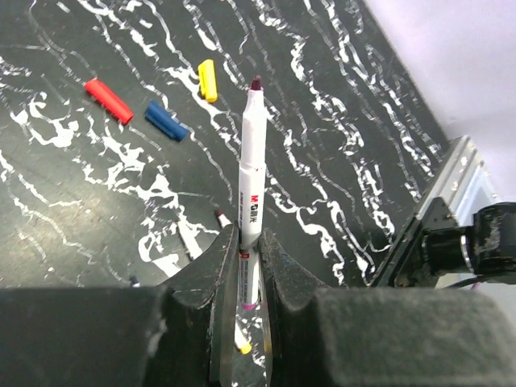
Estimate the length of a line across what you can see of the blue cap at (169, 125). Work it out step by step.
True size ≈ 4.1 cm
Edges: (146, 107), (184, 137)
Size in the image = √((184 − 146)² + (137 − 107)²) = 48 px
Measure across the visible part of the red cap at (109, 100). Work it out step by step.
True size ≈ 4.3 cm
Edges: (88, 81), (130, 119)
Size in the image = √((130 − 88)² + (119 − 81)²) = 57 px
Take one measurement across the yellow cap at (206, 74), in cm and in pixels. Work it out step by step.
True size ≈ 4.4 cm
Edges: (205, 60), (210, 102)
Size in the image = √((210 − 205)² + (102 − 60)²) = 42 px
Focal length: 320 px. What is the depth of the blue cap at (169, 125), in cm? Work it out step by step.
Distance from the camera = focal length × true size / size in the image = 320 × 4.1 / 48 = 27.3 cm
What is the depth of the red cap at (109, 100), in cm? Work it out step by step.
Distance from the camera = focal length × true size / size in the image = 320 × 4.3 / 57 = 24.1 cm
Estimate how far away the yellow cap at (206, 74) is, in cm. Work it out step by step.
Distance from the camera = focal length × true size / size in the image = 320 × 4.4 / 42 = 33.5 cm
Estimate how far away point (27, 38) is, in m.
0.245
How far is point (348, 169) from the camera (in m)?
0.409
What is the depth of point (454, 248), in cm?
40.6
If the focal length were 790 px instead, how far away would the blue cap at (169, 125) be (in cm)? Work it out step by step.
Distance from the camera = focal length × true size / size in the image = 790 × 4.1 / 48 = 67.5 cm
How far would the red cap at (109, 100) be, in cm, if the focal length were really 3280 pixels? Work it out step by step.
Distance from the camera = focal length × true size / size in the image = 3280 × 4.3 / 57 = 247.4 cm
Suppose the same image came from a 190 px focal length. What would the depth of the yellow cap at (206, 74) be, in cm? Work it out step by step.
Distance from the camera = focal length × true size / size in the image = 190 × 4.4 / 42 = 19.9 cm
